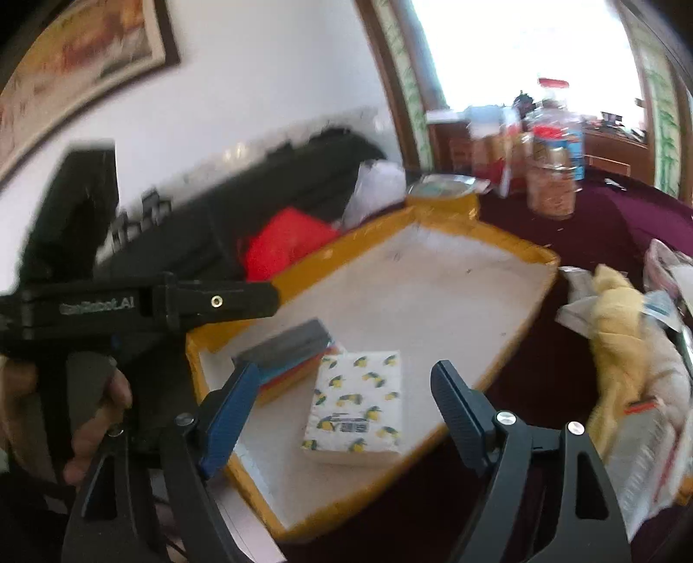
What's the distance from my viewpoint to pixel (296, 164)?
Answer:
45.6 in
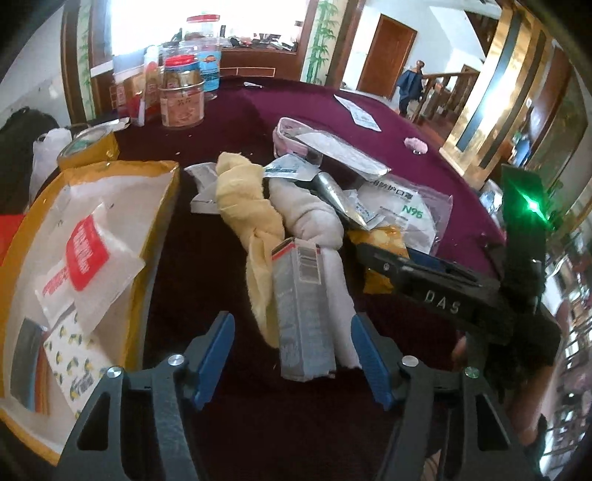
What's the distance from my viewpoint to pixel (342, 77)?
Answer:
39.4 in
